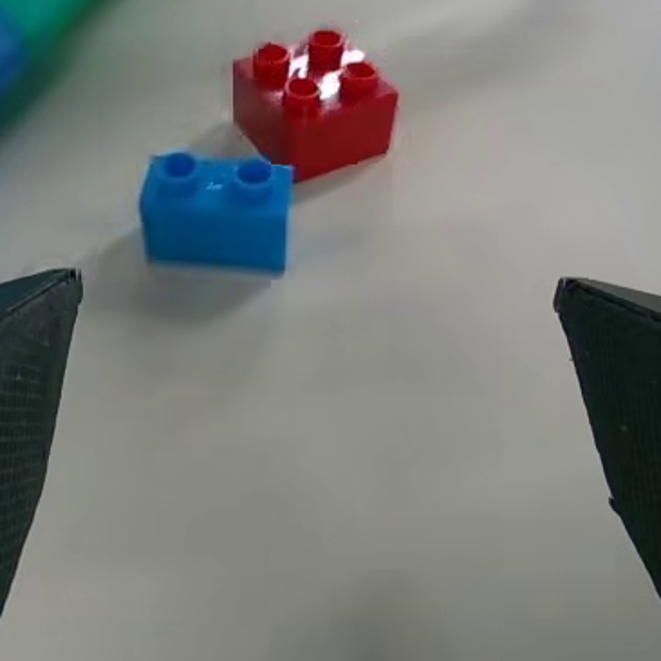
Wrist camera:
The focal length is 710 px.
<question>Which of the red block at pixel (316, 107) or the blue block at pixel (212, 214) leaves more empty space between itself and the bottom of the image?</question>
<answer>the red block</answer>
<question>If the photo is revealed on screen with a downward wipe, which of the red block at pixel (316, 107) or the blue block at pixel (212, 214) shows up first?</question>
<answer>the red block</answer>
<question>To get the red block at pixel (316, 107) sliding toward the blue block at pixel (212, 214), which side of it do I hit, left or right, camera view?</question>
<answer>right</answer>
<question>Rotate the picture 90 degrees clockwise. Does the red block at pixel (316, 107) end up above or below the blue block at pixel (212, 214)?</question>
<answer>below</answer>
